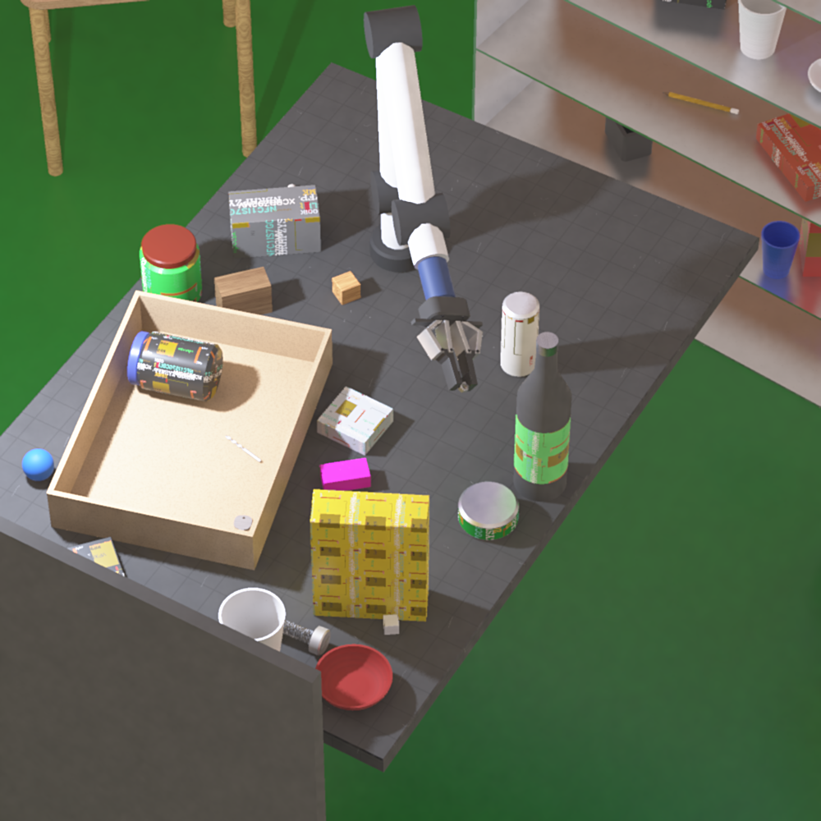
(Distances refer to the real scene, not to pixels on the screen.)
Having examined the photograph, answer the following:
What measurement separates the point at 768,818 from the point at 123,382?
1345mm

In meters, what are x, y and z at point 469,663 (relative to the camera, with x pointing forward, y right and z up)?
(5.395, 0.100, -0.431)

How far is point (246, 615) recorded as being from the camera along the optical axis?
4.293 meters

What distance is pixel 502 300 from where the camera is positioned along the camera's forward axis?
4.766 metres

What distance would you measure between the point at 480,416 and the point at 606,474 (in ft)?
3.573

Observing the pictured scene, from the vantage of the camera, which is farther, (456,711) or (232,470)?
(456,711)

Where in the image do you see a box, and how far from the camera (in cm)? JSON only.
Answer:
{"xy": [355, 420], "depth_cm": 457.2}

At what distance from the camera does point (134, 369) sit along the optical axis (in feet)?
15.061

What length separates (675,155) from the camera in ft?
19.288

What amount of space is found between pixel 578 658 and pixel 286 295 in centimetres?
98.9

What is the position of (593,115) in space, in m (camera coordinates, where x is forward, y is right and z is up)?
(5.949, 0.343, 0.554)

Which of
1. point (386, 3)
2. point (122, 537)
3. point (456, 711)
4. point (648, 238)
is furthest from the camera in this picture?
point (386, 3)

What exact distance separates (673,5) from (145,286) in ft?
4.133

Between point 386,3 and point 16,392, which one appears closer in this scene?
point 16,392

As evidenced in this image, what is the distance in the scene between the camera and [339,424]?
14.982ft

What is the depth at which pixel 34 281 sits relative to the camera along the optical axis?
19.606ft

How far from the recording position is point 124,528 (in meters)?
4.435

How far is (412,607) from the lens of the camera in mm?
4347
